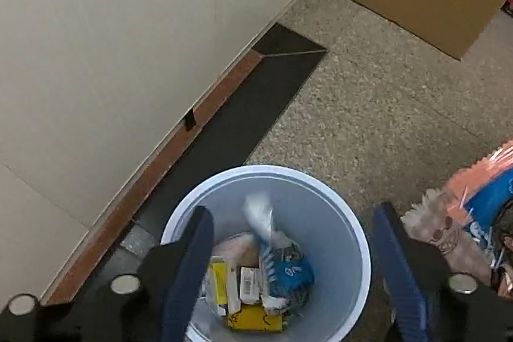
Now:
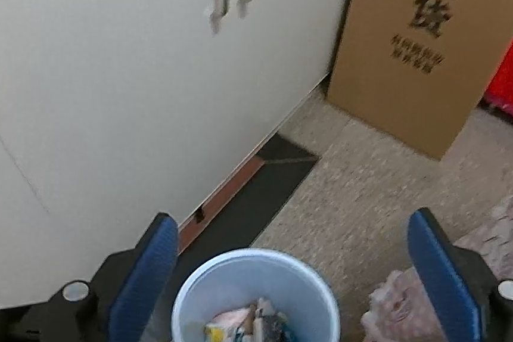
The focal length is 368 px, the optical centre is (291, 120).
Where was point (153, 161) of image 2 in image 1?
[124, 56]
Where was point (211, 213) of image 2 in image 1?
[203, 118]
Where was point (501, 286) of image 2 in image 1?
on the gripper
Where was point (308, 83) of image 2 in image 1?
out of view
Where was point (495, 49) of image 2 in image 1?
out of view
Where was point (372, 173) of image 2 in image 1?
[387, 68]
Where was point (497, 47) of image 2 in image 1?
out of view
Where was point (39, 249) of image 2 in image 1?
out of view
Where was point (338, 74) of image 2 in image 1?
out of view
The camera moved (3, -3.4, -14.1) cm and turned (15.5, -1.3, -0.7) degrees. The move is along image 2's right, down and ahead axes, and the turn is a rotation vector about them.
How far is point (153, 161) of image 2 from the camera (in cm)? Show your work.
Match in image 1: (124, 56)
Lens distortion: too large to triangulate
Estimated depth: about 56.1 cm
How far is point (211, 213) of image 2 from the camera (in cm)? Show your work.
Match in image 1: (203, 118)
Lens distortion: small
Corrected for the turn = (203, 118) rotated by (-15.5, 1.3, 0.7) degrees = (208, 219)
Parallax in y = 219 - 213 = 6 px, too small to triangulate
Estimated depth: about 86.3 cm
